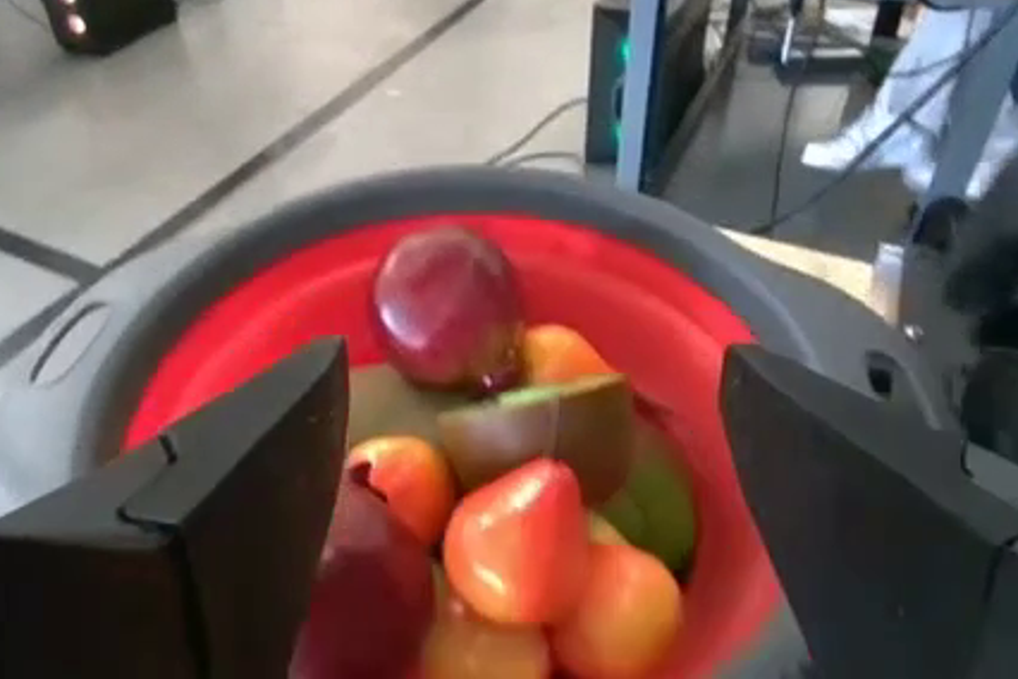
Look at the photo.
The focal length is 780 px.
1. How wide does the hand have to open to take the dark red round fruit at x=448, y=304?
Around 4.2 cm.
